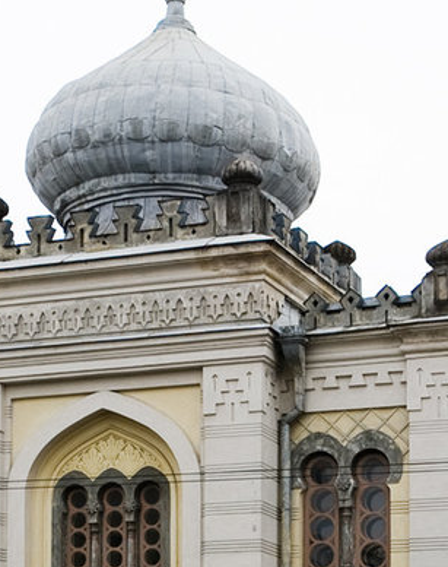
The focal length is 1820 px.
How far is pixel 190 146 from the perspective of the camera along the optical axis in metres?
26.4

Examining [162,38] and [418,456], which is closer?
[418,456]

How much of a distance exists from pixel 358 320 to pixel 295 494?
239 cm

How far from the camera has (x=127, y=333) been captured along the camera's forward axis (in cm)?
2390

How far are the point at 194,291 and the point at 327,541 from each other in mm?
3661

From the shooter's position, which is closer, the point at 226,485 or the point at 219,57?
the point at 226,485

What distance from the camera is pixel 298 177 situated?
2732cm

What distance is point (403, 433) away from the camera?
22971 mm

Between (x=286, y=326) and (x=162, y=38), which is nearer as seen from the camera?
(x=286, y=326)

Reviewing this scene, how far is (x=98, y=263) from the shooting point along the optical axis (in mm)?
24149

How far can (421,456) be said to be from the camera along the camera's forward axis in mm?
22687

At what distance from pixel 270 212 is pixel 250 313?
151cm

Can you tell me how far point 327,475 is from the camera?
23.4 meters

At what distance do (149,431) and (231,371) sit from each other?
5.06 feet

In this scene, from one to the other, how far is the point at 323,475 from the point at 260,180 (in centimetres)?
399

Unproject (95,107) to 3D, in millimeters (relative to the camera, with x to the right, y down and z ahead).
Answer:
(-1868, -2552, 26712)

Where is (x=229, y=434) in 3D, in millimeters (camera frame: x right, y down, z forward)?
(75, 1929, 23220)

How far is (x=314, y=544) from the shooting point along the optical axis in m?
23.4

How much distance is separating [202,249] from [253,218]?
795mm

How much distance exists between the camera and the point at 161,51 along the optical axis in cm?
2736

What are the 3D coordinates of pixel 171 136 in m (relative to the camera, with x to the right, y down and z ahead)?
(-0.75, -2.10, 26.31)
